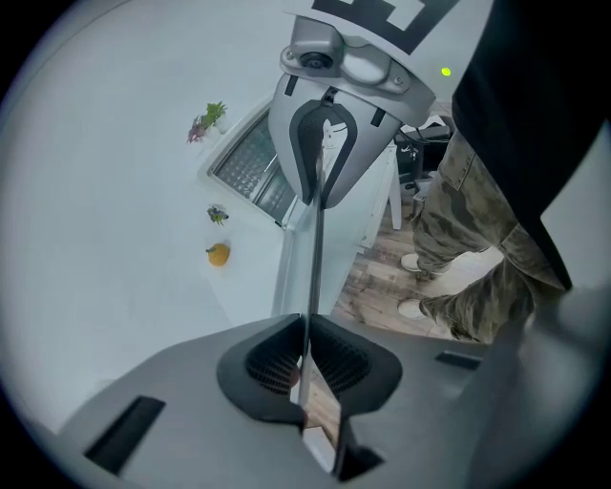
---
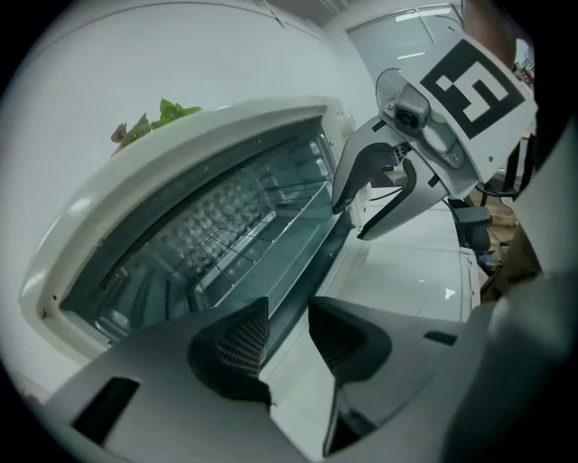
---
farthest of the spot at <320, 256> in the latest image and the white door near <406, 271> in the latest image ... spot at <320, 256> in the latest image
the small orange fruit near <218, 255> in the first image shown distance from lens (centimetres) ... 54
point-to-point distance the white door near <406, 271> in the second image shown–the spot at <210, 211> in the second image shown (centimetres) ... 41
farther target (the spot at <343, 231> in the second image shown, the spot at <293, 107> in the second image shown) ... spot at <343, 231> in the second image shown
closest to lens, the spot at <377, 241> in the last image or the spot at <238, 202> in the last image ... spot at <377, 241> in the last image
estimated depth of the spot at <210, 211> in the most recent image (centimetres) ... 30
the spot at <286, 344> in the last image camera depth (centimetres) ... 16
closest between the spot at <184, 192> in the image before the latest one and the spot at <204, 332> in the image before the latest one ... spot at <184, 192> in the image before the latest one
